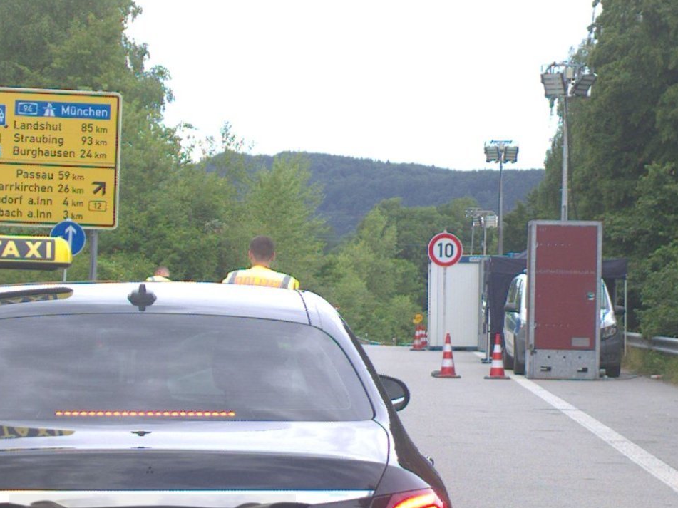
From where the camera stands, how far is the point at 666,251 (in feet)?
192

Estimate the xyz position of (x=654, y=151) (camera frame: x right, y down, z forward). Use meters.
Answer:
(7.85, -2.53, 61.02)

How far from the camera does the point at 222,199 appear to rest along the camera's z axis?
64.1m

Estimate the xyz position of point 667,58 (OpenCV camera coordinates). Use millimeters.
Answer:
(8003, -4731, 59744)

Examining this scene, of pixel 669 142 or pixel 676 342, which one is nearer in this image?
pixel 676 342

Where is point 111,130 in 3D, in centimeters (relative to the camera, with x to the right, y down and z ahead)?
(-486, -261, 5221)

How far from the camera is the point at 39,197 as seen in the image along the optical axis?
5195 cm

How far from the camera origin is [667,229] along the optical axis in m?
59.2

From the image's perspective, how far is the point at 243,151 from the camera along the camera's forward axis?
71.5 metres

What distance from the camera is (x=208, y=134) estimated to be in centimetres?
6451

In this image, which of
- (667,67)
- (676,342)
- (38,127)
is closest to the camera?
(676,342)

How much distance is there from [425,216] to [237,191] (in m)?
21.9

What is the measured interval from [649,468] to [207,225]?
41.6 metres

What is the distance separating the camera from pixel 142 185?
54.7 metres

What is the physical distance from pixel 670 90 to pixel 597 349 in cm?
1993

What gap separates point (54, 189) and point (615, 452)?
31449 millimetres

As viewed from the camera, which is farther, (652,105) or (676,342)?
(652,105)

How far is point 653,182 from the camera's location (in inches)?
2378

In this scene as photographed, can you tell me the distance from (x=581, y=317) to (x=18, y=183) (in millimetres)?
15247

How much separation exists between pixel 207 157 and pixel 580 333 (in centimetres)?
2422

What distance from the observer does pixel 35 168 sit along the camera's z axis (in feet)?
170

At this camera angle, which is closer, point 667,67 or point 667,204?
point 667,204

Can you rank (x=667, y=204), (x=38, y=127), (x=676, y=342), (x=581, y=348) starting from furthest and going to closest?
1. (x=667, y=204)
2. (x=38, y=127)
3. (x=676, y=342)
4. (x=581, y=348)
